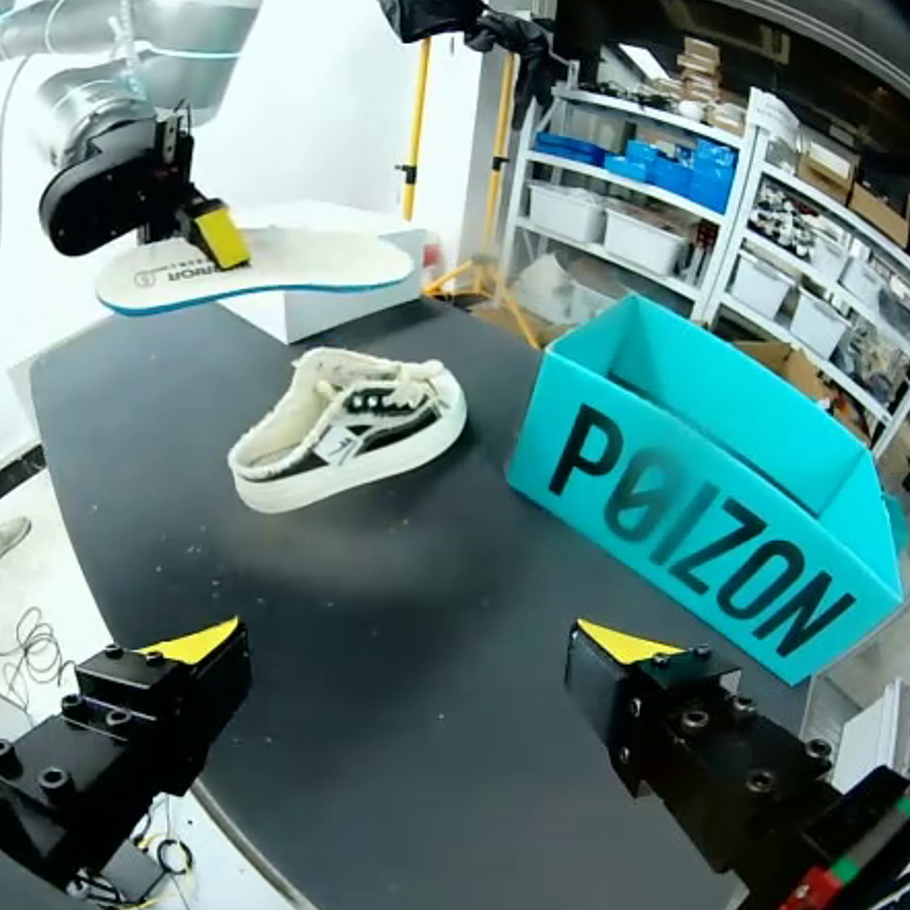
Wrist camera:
[request] Does nudging the shoe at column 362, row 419 on its left side, as the camera sees it, move it closer or farther, relative to the teal shoebox at column 679, row 452?
[1] farther
[2] closer
[reply] [2] closer
[request] Project the centers of the white shoebox at column 294, row 316 and the teal shoebox at column 679, row 452 onto the image's horizontal axis. Which end of the resulting interval, left or right, comes from the white shoebox at column 294, row 316?
[1] right
[2] left
[reply] [2] left
[request] Is the white shoebox at column 294, row 316 farther from the left or right edge of the photo?
[1] left
[2] right
[reply] [2] right
